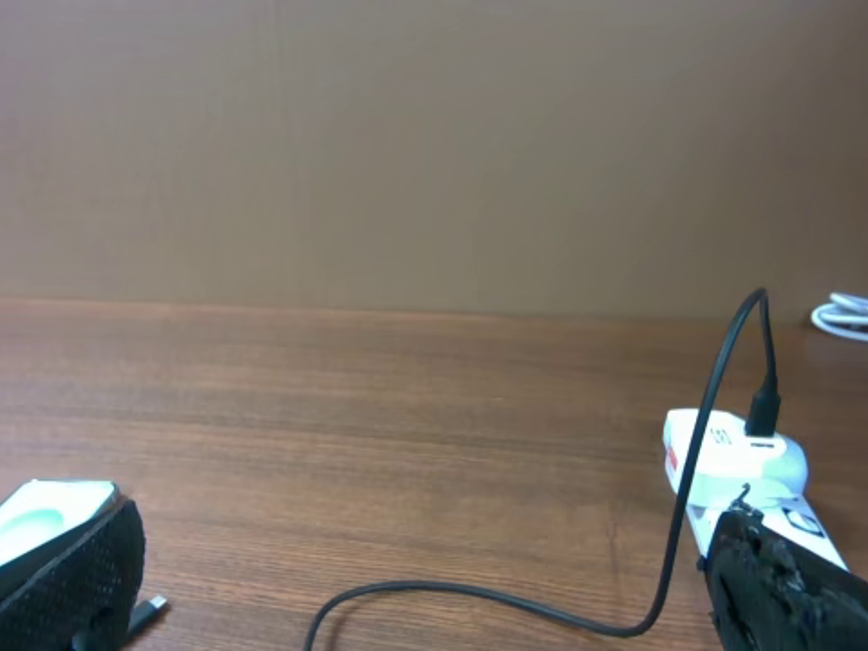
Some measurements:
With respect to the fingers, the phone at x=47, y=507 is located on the left.
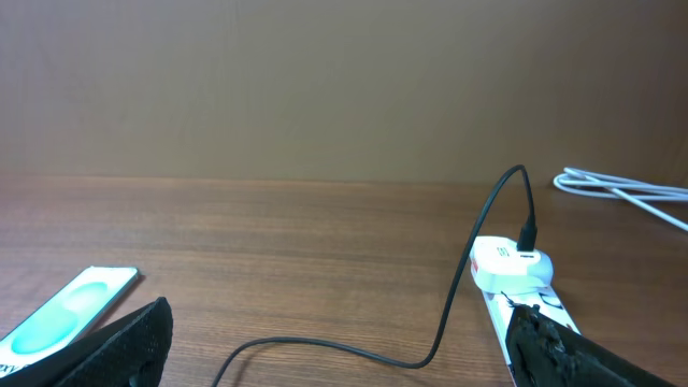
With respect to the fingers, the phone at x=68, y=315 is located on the left.
